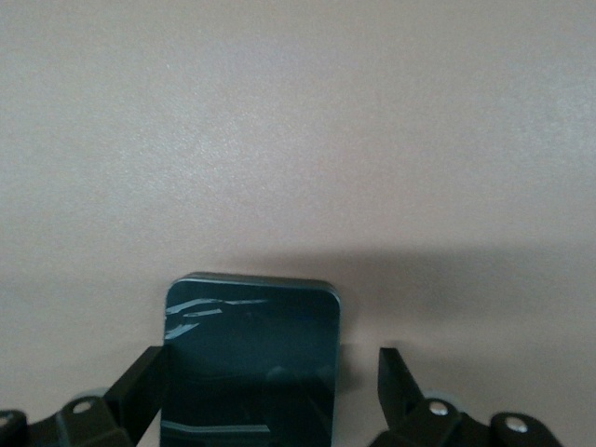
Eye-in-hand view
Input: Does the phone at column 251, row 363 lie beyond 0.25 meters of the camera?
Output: No.
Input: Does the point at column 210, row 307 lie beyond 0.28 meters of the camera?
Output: No.
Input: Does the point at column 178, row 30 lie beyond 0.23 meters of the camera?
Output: No.
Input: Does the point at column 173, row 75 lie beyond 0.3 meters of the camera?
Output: No.
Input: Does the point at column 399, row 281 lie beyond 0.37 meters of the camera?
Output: No.
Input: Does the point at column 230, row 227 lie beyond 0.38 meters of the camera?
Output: No.
